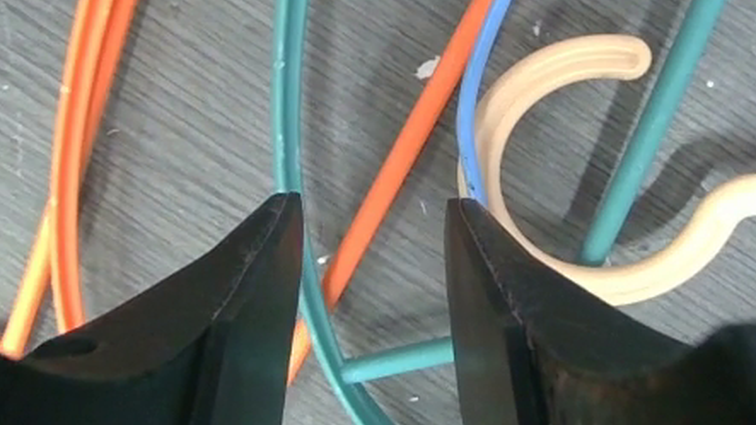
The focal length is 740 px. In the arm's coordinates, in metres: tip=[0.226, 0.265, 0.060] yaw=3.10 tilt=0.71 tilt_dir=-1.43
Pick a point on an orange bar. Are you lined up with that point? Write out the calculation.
Orange bar: at (429, 111)
Where the gripper would land, going straight down: (398, 161)
Gap right in the picture ≈ 0.008 m
Gap up in the picture ≈ 0.014 m
Picture right, in the arm's axes = (cos(yaw), sin(yaw)) = (cos(3.10), sin(3.10)) = (-0.999, 0.042)
Picture up, in the arm's axes = (-sin(yaw), cos(yaw)) = (-0.042, -0.999)
Move = gap right * picture right + gap up * picture up = 0.008 * (-0.999, 0.042) + 0.014 * (-0.042, -0.999) = (-0.009, -0.014) m
Target = tip + move = (0.226, 0.265) + (-0.009, -0.014) = (0.217, 0.251) m
Distance to move = sqrt((-0.009)^2 + (-0.014)^2) = 0.017 m
Lined up (within 0.02 m)? 0.017 < 0.02, so yes
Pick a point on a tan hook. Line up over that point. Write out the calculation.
Tan hook: at (635, 282)
Where the gripper would land, going straight down: (398, 161)
Gap right in the picture ≈ 0.061 m
Gap up in the picture ≈ -0.027 m
Picture right, in the arm's axes = (cos(yaw), sin(yaw)) = (cos(3.10), sin(3.10)) = (-0.999, 0.042)
Picture up, in the arm's axes = (-sin(yaw), cos(yaw)) = (-0.042, -0.999)
Move = gap right * picture right + gap up * picture up = 0.061 * (-0.999, 0.042) + (-0.027) * (-0.042, -0.999) = (-0.060, 0.030) m
Target = tip + move = (0.226, 0.265) + (-0.060, 0.030) = (0.166, 0.295) m
Distance to move = sqrt((-0.060)^2 + 0.030^2) = 0.067 m
Lined up already (within 0.02 m)? 0.067 >= 0.02, so no
